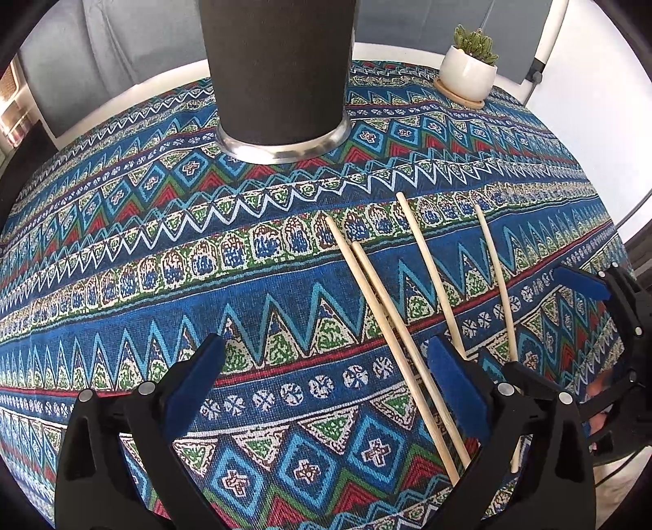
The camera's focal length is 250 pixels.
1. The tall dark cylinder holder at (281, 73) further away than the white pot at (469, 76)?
No
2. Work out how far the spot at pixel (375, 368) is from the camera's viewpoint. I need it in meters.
Approx. 0.114 m
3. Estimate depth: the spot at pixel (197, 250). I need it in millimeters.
Approx. 135 mm
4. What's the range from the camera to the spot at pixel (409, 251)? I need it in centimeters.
Approx. 14.3 cm
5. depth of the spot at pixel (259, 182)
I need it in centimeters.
Approx. 15.9 cm
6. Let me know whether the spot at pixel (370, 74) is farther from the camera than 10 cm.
Yes
